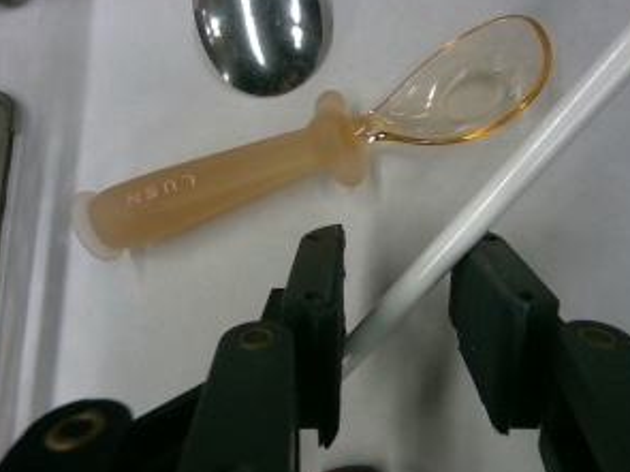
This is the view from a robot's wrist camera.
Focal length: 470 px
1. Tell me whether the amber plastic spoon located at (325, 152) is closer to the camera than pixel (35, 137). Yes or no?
Yes
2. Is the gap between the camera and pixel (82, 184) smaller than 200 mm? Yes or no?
Yes
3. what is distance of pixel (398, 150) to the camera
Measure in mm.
125
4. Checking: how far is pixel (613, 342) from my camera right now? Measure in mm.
62
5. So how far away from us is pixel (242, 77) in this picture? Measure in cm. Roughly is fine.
14
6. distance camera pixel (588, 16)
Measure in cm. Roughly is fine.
11
